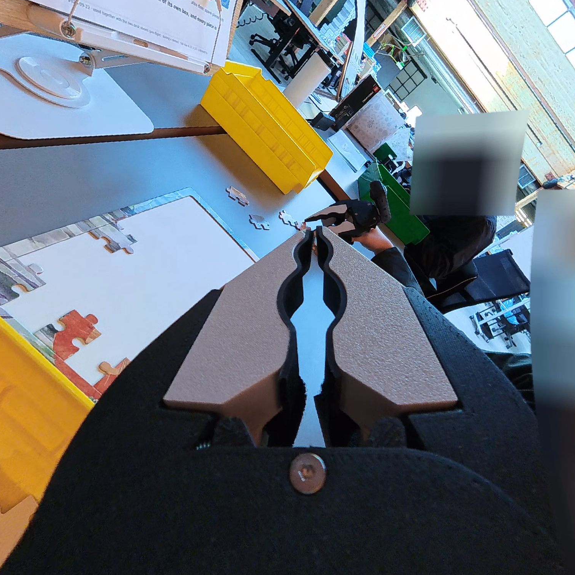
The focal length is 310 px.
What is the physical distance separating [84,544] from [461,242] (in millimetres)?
1351

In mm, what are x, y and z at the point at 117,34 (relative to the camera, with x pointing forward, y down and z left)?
(300, -252, 165)

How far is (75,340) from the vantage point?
28.3 centimetres

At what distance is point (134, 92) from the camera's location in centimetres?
51.3

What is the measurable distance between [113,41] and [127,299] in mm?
246

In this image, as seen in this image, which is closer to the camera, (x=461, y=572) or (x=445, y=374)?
(x=461, y=572)

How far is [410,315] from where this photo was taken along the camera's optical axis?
3.29 inches

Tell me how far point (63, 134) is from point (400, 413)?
1.541ft

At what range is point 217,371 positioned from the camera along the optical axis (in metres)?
0.075

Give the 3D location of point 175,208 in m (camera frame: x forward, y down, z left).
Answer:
(0.440, -0.113, 0.152)

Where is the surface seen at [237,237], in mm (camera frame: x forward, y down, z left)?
(496, -83, 75)

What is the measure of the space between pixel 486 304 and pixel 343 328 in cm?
566.6

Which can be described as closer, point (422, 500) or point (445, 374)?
point (422, 500)

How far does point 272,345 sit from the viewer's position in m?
0.080

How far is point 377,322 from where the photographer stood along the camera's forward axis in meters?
0.083

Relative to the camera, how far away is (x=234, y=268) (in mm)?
455

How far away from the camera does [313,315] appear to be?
52.9 cm

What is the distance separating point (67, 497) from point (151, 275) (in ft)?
1.069

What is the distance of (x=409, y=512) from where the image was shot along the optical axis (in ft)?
0.156

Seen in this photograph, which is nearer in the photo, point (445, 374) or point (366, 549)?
point (366, 549)

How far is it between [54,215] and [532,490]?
0.397 meters
